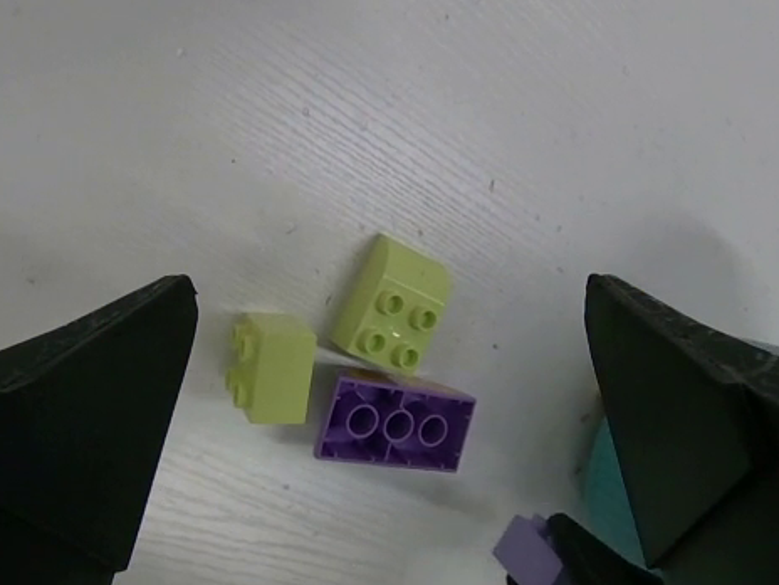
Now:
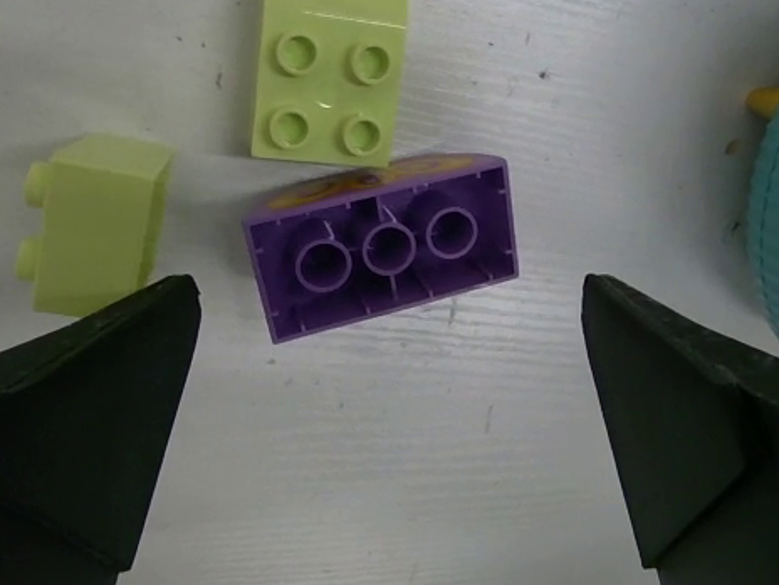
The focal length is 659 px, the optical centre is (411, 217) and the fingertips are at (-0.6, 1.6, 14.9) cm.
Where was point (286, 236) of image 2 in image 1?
[351, 395]
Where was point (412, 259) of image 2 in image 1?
[407, 437]
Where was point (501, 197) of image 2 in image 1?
[465, 420]
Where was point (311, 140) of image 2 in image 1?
[383, 352]
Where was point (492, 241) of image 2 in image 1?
[451, 445]
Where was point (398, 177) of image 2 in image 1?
[415, 385]
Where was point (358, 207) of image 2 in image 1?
[389, 395]
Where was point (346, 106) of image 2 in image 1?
[404, 339]
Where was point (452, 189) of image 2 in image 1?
[441, 404]
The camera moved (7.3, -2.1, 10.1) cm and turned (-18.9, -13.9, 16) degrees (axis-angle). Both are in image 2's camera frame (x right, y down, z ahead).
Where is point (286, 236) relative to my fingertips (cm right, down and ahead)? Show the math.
In image 1: (351, 395)
Lens distortion: small
With the camera's turn undone = (351, 395) rotated by (18.9, 13.9, -16) degrees = (531, 163)
Parallax in x = 531 - 286 = 245 px
Pixels from centre = 531 - 411 = 120 px
Depth = (focal length * move right - pixels from centre * move ahead) / parallax = (659 * 7.3 - 120 * 10.1) / 245 = (4810.7 - 1212) / 245 = 3598.7 / 245 = 14.7 cm
Right of the camera = (x - centre x) * depth / focal length = (286 - 411) * 14.7 / 659 = -2.8 cm
Down from the camera = (y - centre y) * depth / focal length = (236 - 217) * 14.7 / 659 = 0.4 cm
From the fingertips = (right, down, depth) - fingertips = (-2.8, 0.4, 14.7) - (-0.6, 1.6, 14.9) = (-2.2, -1.2, -0.2) cm
Is that point where the fingertips would close? maybe
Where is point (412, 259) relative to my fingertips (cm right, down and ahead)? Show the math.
In image 1: (407, 437)
Lens distortion: small
With the camera's turn undone = (407, 437) rotated by (18.9, 13.9, -16) degrees = (596, 188)
Parallax in x = 596 - 412 = 184 px
Pixels from centre = 596 - 411 = 185 px
Depth = (focal length * move right - pixels from centre * move ahead) / parallax = (659 * 7.3 - 185 * 10.1) / 184 = (4810.7 - 1868.5) / 184 = 2942.2 / 184 = 16.0 cm
Right of the camera = (x - centre x) * depth / focal length = (412 - 411) * 16.0 / 659 = 0.0 cm
Down from the camera = (y - centre y) * depth / focal length = (259 - 217) * 16.0 / 659 = 1.0 cm
From the fingertips = (right, down, depth) - fingertips = (0.0, 1.0, 16.0) - (-0.6, 1.6, 14.9) = (0.6, -0.6, 1.1) cm
Is that point where the fingertips would close? maybe
